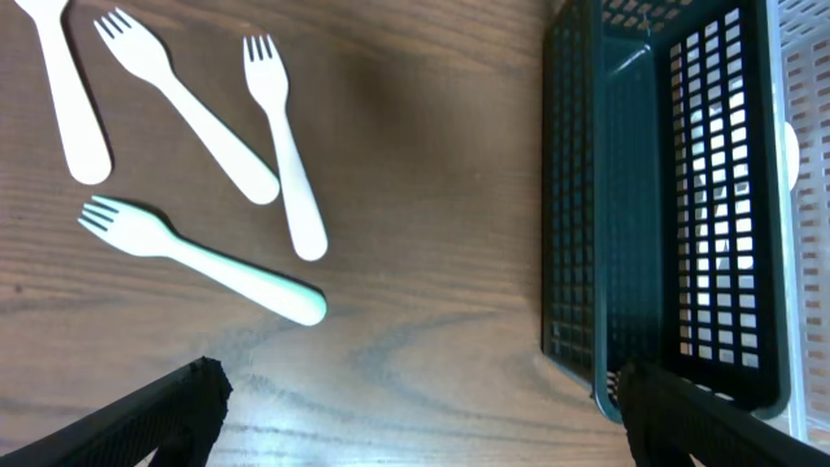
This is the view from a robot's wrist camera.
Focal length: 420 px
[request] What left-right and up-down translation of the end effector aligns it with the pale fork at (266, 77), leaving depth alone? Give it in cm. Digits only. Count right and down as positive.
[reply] [-10.2, -4.3]
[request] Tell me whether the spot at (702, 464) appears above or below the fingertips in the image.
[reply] below
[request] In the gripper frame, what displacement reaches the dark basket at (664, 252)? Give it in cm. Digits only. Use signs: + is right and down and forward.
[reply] [19.2, 8.3, 21.7]
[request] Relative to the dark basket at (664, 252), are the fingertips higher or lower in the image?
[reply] lower
